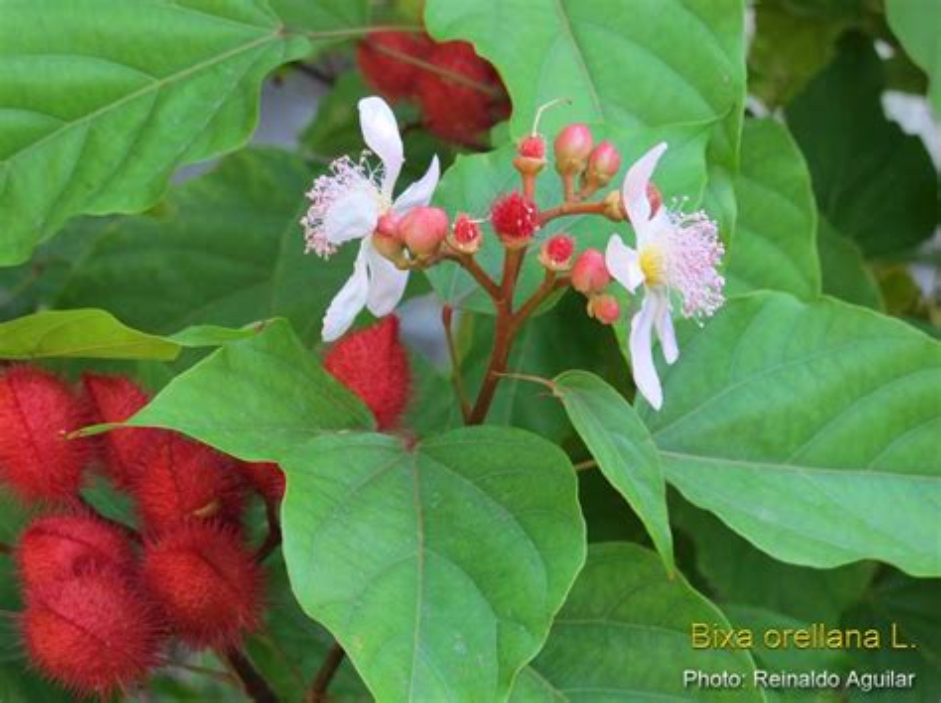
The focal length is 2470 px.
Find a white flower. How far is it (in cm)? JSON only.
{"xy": [664, 271], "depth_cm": 51.9}
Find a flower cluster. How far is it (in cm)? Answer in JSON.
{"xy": [517, 225], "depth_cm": 50.4}
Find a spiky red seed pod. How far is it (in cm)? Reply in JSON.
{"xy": [92, 632], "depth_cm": 52.9}
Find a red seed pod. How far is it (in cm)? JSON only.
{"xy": [205, 584], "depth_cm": 53.4}
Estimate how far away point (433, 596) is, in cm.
49.1
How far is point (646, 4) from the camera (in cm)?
57.6
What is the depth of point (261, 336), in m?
0.523
